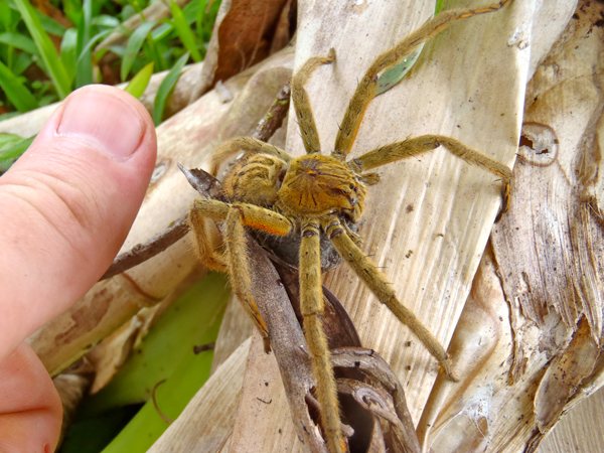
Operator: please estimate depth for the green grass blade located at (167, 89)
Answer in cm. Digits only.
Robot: 15.3
